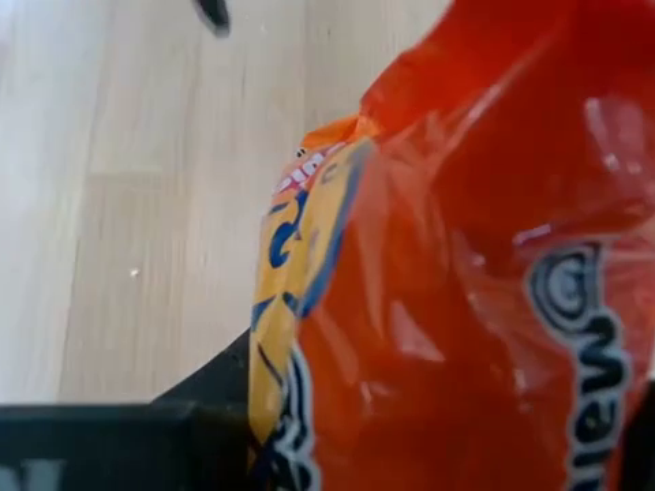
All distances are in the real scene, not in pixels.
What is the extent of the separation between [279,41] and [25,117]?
0.388ft

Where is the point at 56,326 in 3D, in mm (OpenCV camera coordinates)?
(-108, 32, 173)

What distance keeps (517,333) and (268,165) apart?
5.78 inches

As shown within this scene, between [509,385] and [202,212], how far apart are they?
0.15 metres

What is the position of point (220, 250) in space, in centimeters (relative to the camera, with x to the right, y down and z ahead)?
(-4.3, 0.2, 17.9)

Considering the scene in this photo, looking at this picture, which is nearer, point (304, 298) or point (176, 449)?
point (176, 449)

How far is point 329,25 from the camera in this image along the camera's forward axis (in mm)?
201

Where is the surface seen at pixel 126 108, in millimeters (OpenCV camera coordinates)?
(-89, -60, 194)

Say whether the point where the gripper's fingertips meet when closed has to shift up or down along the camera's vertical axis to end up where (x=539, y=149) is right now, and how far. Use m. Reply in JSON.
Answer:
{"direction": "up", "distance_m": 0.032}

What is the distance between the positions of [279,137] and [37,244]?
110 mm

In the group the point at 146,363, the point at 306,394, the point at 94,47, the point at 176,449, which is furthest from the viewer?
the point at 94,47

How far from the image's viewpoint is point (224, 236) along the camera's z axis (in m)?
0.18

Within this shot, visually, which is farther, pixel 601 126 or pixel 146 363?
pixel 146 363

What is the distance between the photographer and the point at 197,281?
17.6cm

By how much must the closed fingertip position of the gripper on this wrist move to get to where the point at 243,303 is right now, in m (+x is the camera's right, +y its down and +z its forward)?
(-0.040, 0.004, 0.064)

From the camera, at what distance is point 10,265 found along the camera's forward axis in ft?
0.59

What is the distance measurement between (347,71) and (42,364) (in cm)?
17.3

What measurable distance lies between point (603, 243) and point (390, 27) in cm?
17.1

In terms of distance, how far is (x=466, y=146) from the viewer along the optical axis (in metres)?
0.06

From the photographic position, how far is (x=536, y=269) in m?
0.06

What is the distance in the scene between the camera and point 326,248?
0.06 meters

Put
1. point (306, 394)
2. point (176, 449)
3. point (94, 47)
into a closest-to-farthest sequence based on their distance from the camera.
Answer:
1. point (176, 449)
2. point (306, 394)
3. point (94, 47)

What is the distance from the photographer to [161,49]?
200 millimetres

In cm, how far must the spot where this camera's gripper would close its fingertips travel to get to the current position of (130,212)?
12.0

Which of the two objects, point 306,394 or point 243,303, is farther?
point 243,303

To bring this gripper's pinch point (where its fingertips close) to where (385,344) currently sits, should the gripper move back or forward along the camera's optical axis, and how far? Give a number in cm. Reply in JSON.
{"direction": "back", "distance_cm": 5.3}

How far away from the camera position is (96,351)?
17.1 centimetres
